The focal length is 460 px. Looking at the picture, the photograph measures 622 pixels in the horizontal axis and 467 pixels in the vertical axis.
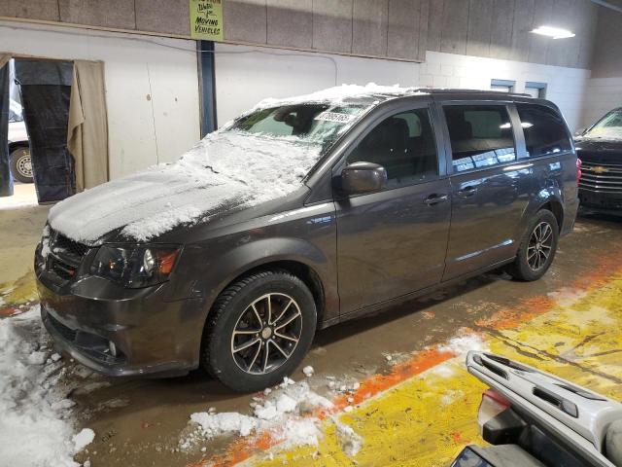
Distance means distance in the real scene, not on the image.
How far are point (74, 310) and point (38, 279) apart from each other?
1.63ft

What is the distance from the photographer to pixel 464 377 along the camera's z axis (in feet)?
9.32

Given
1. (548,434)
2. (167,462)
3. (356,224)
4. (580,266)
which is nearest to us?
(548,434)

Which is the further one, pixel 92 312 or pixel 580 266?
pixel 580 266

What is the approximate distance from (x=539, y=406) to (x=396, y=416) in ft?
4.42

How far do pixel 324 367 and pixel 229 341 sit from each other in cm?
77

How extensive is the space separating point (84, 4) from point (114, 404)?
224 inches

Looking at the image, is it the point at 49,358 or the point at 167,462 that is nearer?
the point at 167,462

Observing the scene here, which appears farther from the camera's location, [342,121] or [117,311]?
[342,121]

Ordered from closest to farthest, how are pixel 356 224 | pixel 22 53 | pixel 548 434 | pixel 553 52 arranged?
pixel 548 434, pixel 356 224, pixel 22 53, pixel 553 52

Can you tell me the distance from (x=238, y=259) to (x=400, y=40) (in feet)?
27.9

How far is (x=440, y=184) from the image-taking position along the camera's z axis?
320 centimetres

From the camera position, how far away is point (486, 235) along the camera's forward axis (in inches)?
143

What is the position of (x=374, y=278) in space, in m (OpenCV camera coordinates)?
(0.41, 0.29, 2.97)

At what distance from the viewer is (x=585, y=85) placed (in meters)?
14.6

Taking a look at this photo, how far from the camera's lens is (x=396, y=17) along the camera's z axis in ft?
30.5

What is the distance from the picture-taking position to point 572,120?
14523 mm

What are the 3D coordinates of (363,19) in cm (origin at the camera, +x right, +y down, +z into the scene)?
(102, -409, 880)

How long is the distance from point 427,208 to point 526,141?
56.8 inches

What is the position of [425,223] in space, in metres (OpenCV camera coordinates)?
(0.78, -0.07, 3.13)

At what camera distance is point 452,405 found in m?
2.57

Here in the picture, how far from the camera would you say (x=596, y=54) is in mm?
14344

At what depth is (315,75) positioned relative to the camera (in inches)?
332
